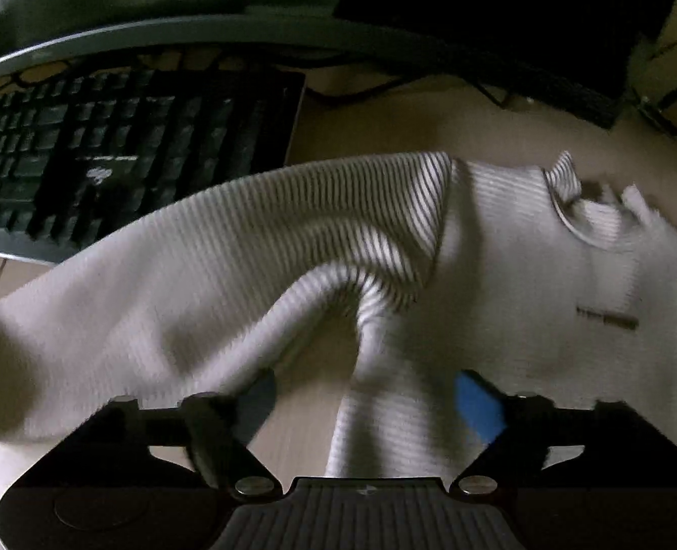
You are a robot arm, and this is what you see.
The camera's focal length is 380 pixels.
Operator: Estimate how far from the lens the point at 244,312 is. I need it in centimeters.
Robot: approx. 16.0 cm
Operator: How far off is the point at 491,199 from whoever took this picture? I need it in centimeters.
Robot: approx. 20.6 cm
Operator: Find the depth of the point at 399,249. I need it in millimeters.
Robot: approx. 172 mm
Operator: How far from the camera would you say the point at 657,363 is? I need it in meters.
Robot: approx. 0.172 m
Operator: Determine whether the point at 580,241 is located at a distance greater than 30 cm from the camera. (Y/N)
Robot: N
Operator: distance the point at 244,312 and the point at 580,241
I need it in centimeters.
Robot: approx. 20.2 cm
